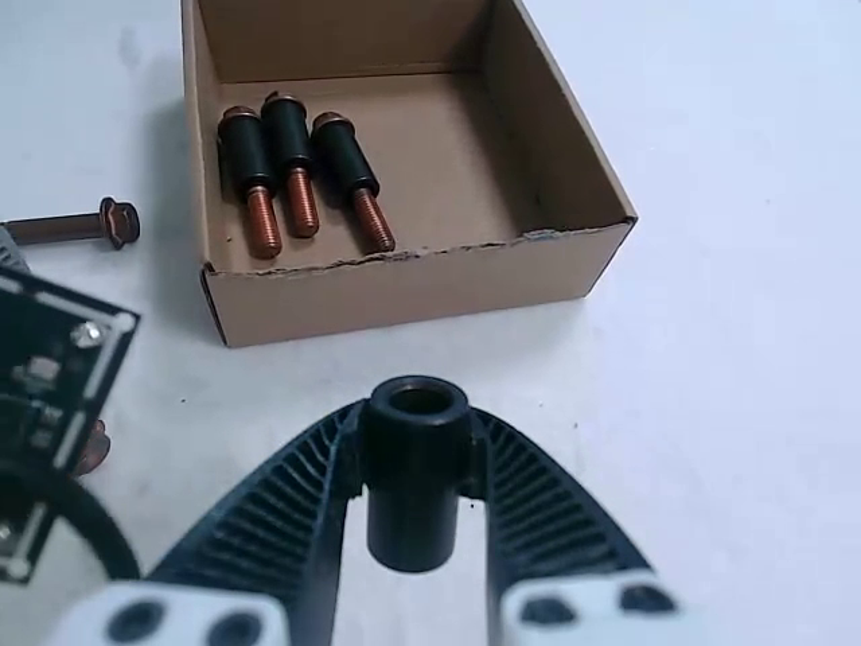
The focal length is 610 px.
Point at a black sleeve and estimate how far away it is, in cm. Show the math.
Position in the image: (419, 486)
Endpoints: (422, 376), (422, 571)
Span in the image = 571 − 376 = 195 px
Actual span ≈ 4.2 cm
Depth = focal length × actual span ÷ span in the image = 610 × 4.2 ÷ 195 = 13.1 cm
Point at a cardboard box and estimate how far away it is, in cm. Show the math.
Position in the image: (405, 288)
Endpoints: (189, 175), (597, 140)
Span in the image = √((597 − 189)² + (175 − 140)²) = 409 px
Actual span ≈ 15.0 cm
Depth = focal length × actual span ÷ span in the image = 610 × 15.0 ÷ 409 = 22.4 cm
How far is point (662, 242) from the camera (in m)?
0.284
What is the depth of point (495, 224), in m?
0.272
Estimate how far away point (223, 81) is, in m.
0.294
